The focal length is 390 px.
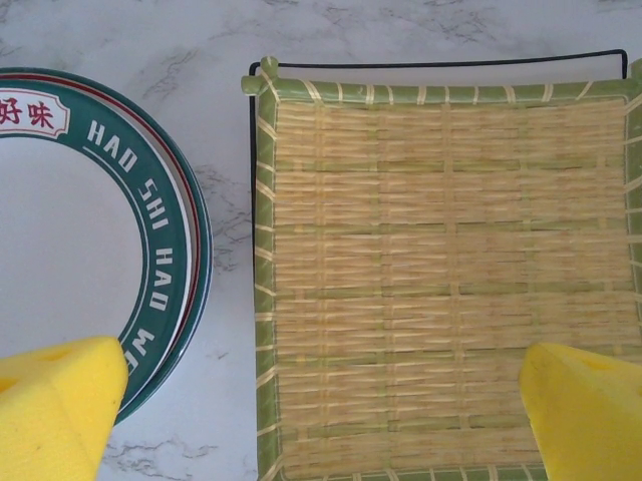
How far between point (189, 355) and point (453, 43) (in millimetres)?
249

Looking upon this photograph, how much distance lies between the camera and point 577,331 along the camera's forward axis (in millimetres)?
208

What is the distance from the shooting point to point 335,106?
21.3 centimetres

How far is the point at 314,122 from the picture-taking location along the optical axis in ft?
0.693

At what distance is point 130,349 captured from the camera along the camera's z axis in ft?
0.614

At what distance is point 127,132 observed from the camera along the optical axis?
192 millimetres

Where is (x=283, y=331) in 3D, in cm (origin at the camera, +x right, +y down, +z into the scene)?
(-1.9, 4.8, 20.3)

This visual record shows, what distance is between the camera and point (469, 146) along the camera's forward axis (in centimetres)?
21.9

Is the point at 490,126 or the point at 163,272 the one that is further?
the point at 490,126

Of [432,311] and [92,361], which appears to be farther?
[432,311]

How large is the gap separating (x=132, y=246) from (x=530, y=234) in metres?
0.212

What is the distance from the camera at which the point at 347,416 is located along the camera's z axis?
197 millimetres

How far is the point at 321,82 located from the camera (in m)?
0.208

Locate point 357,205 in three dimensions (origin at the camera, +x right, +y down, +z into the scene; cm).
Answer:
(2.1, -1.8, 21.4)

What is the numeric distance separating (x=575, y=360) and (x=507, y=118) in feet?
0.576

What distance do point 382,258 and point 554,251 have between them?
95mm

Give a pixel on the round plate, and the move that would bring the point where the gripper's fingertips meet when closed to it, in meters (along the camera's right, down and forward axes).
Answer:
(166,261), offset (-0.076, -0.019, 0.095)

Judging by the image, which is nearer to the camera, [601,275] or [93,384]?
[93,384]
